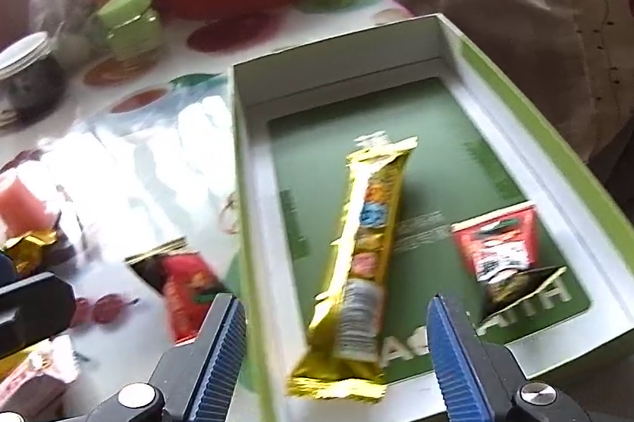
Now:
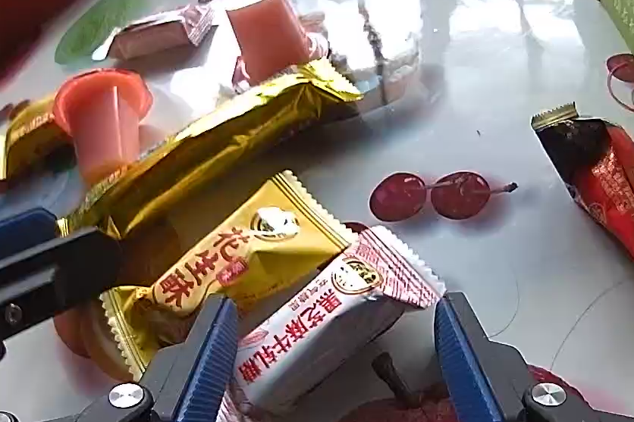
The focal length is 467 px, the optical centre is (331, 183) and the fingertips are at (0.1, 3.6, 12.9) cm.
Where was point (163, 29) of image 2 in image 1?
out of view
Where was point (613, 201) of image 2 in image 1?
[170, 305]
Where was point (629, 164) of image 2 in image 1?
[183, 280]
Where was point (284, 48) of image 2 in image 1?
[25, 219]
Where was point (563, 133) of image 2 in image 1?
[144, 266]
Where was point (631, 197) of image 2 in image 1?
[178, 302]
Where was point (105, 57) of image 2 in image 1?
out of view
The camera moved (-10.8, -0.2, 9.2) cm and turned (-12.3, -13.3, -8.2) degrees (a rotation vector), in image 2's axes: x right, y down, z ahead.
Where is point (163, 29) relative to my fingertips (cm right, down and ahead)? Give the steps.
Match in image 1: out of view, so can't triangulate
Depth by eye ≈ 23.4 cm
Right of the camera ≈ -9.2 cm
Down from the camera ≈ -8.4 cm
Offset = (right, down, depth) − fingertips = (-9.2, -8.4, 23.4) − (0.1, 3.6, 12.9) = (-9.3, -12.0, 10.5) cm
If I closed now, would that point be between the fingertips? no
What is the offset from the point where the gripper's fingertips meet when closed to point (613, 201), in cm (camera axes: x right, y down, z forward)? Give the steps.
Match in image 1: (170, 305)
Lens distortion: too large to triangulate
Depth by eye ≈ 11.4 cm
Right of the camera ≈ 7.9 cm
Down from the camera ≈ 0.5 cm
Offset = (right, down, depth) − fingertips = (7.9, 0.5, 11.4) − (0.1, 3.6, 12.9) = (7.8, -3.1, -1.5) cm
If I closed now, would that point be between the fingertips? no
